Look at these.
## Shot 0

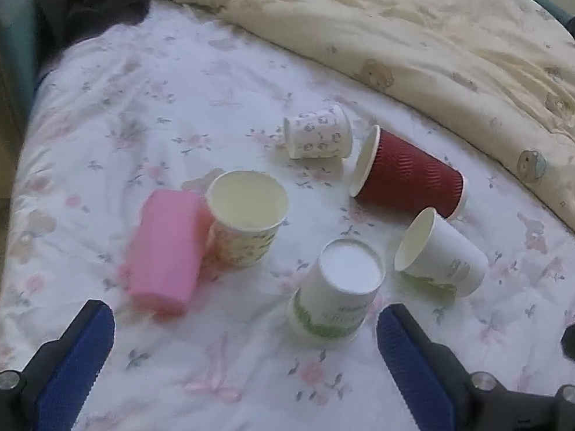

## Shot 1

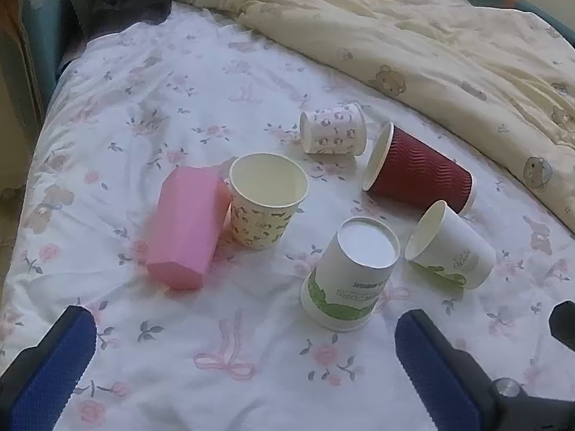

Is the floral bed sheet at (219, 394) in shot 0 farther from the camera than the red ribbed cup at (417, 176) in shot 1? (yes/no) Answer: no
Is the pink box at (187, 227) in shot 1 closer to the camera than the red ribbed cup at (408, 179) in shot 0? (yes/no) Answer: yes
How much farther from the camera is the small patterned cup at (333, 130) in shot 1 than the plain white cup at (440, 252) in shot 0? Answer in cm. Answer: 12.7
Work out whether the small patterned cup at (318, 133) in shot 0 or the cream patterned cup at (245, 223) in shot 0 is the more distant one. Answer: small patterned cup
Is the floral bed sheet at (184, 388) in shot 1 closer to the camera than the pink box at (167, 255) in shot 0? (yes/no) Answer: yes
